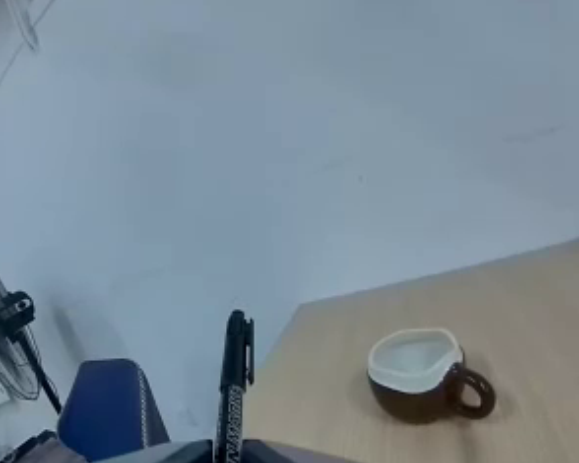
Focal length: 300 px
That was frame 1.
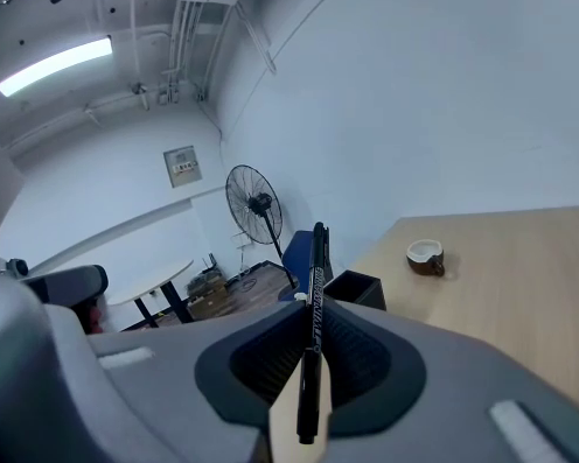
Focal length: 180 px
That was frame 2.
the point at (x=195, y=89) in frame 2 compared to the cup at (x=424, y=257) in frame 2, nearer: the cup at (x=424, y=257) in frame 2
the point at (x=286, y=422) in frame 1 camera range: 33 centimetres
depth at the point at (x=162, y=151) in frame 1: 87 centimetres
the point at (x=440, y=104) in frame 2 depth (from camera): 48 centimetres
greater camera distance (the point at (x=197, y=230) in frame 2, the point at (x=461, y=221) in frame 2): the point at (x=197, y=230) in frame 2
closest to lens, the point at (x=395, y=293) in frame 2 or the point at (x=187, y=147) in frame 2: the point at (x=395, y=293) in frame 2
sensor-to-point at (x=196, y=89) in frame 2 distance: 238 centimetres
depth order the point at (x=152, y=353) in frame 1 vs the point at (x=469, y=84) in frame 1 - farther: the point at (x=152, y=353) in frame 1
